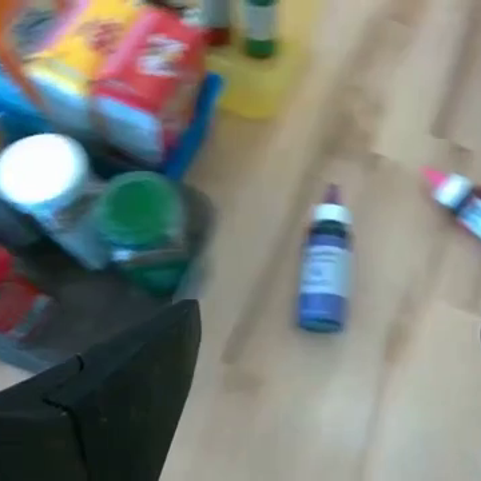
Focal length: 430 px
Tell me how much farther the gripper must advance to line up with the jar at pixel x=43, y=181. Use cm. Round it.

14 centimeters

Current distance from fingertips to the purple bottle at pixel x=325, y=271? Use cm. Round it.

21 centimeters

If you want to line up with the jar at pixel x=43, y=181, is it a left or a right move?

left

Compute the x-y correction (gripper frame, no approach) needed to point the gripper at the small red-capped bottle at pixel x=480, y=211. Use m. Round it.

right 0.13 meters, down 0.04 meters

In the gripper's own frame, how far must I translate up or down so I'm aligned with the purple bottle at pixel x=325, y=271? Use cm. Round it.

down 7 centimeters

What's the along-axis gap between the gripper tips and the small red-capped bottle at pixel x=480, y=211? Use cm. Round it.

25 centimeters

